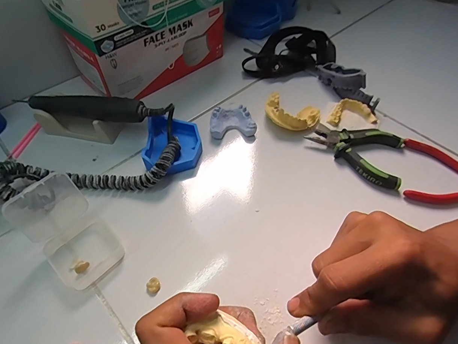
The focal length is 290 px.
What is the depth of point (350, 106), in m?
0.371
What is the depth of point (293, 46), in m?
0.455
